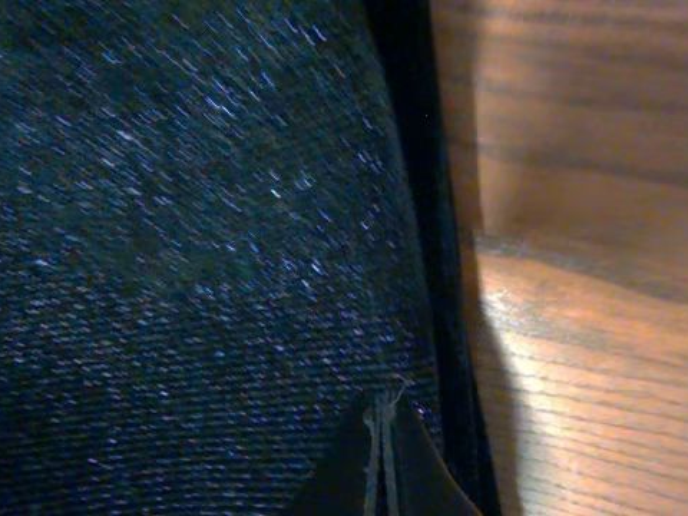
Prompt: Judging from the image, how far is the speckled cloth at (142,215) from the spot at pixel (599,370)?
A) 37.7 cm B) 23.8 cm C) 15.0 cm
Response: C

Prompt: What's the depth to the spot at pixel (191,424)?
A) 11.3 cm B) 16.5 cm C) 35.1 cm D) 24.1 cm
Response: B

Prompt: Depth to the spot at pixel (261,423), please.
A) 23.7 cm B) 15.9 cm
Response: B

